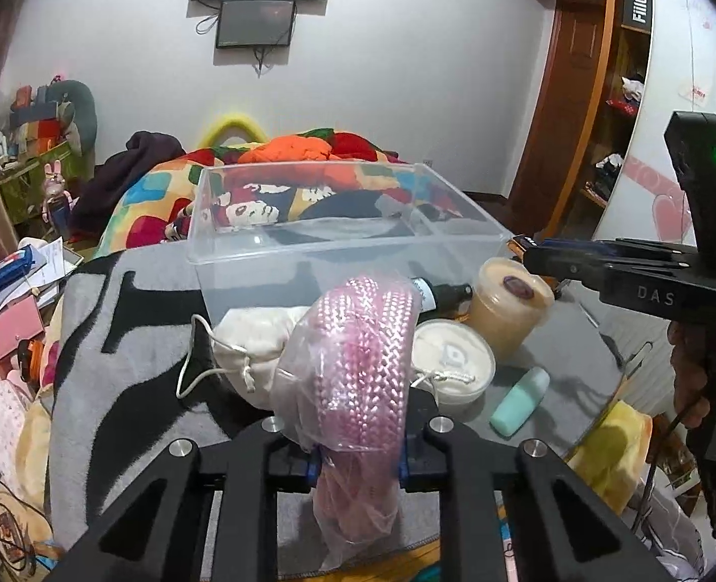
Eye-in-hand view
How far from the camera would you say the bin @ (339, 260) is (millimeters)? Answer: Around 204 mm
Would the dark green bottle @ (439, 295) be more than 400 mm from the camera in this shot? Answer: No
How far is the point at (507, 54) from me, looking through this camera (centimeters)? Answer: Around 156.3 cm
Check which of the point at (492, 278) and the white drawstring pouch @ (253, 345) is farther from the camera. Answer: The point at (492, 278)
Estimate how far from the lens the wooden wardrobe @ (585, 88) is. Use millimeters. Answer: Around 1348 mm
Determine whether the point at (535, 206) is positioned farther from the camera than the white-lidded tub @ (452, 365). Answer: Yes
